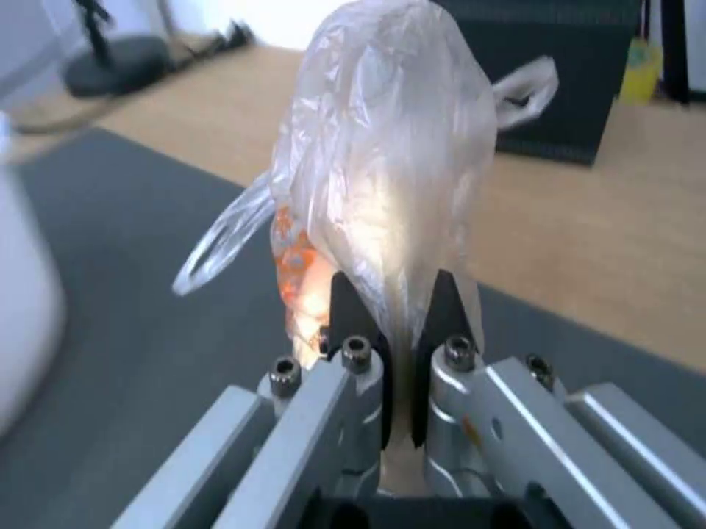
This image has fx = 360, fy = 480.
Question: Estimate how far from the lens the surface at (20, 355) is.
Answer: 21.5 centimetres

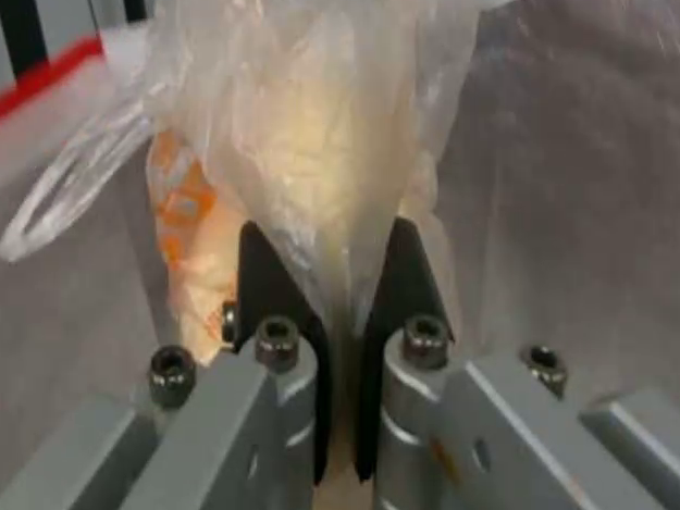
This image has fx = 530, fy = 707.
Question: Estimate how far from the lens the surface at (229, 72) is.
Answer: 12.1 centimetres

